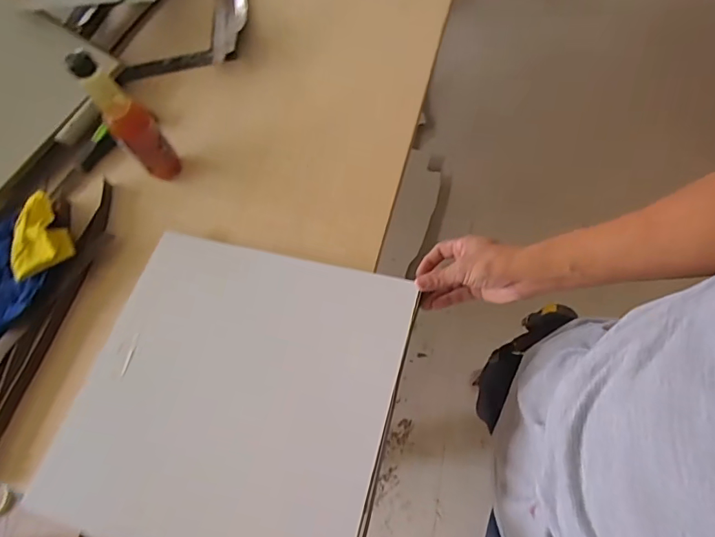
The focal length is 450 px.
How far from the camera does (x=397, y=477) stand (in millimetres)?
1153

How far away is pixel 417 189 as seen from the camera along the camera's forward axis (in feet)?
5.035

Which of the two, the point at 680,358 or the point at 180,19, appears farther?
the point at 180,19

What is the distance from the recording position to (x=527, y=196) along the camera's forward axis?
185.1cm

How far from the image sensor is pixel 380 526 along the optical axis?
3.601 ft

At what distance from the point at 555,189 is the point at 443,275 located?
1.581 m

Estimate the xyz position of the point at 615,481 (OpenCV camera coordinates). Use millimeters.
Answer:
(154, 127, 269)

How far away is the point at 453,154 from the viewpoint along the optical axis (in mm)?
1692

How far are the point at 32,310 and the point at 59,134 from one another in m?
0.283

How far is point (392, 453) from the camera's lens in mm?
1182

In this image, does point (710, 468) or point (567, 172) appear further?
point (567, 172)

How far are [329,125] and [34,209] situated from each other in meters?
0.416

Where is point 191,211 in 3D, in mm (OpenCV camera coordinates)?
(-228, -78, 614)

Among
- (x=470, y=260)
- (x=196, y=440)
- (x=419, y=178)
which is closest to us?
(x=470, y=260)

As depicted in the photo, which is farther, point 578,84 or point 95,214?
point 578,84

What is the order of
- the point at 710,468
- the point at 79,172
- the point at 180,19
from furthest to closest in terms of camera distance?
the point at 180,19 → the point at 79,172 → the point at 710,468

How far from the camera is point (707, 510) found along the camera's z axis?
0.708ft

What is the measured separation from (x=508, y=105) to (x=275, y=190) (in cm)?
146.1

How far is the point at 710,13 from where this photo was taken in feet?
5.115

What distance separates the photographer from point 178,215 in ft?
2.015

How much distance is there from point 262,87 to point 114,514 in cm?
60.1

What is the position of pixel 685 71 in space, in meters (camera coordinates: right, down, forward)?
(1.176, -0.706, 1.609)

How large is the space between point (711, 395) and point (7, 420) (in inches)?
26.19
